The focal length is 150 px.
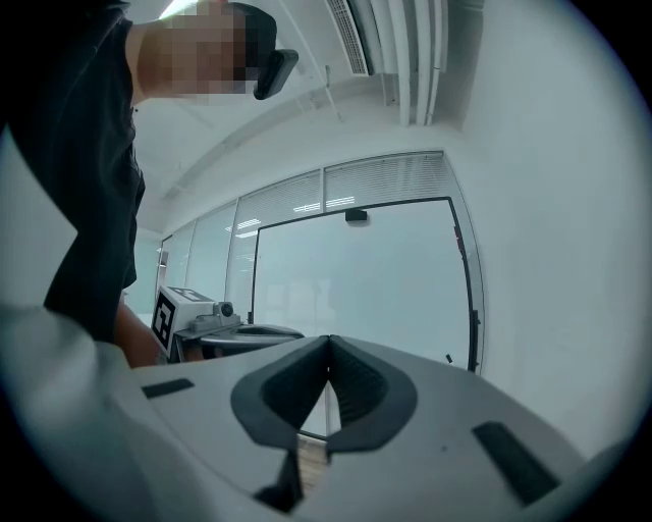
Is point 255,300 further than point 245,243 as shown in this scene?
No

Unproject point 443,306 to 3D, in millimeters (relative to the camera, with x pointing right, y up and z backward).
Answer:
(537, -214, -609)

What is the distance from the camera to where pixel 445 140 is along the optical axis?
1.031 m

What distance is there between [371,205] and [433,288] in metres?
0.542

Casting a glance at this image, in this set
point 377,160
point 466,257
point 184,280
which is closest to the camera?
point 466,257

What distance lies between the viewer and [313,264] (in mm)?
875

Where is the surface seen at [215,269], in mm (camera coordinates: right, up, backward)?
(-1413, -113, -1676)

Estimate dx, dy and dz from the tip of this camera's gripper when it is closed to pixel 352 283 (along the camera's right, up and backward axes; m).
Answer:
(0.131, -0.066, -0.672)

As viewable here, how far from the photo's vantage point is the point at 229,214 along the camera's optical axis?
177.9 cm

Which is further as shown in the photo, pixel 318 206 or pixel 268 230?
pixel 318 206

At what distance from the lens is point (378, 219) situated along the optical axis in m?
0.798

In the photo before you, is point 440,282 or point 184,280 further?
point 184,280

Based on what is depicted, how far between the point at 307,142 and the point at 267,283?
1660mm

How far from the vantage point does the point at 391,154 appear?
1.184 meters

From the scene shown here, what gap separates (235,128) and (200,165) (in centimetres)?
123.8

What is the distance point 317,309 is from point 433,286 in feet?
1.965

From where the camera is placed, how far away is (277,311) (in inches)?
35.20

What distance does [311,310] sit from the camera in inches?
32.46

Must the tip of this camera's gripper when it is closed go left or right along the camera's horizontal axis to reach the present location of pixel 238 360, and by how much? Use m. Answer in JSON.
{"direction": "left", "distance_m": 0.036}

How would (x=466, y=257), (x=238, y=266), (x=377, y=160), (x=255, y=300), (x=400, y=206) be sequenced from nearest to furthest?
(x=466, y=257)
(x=400, y=206)
(x=255, y=300)
(x=377, y=160)
(x=238, y=266)

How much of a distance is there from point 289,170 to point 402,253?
147.7cm

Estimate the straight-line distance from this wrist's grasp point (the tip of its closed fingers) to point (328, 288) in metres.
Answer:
0.718

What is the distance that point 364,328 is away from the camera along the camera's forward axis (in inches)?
28.07

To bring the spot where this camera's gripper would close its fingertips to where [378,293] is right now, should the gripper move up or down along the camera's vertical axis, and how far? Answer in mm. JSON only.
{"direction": "down", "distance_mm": 106}

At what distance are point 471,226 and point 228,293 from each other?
7.641 feet

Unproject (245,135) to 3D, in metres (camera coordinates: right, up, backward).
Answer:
(-1.378, 2.069, -1.943)

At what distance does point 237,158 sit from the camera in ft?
6.591
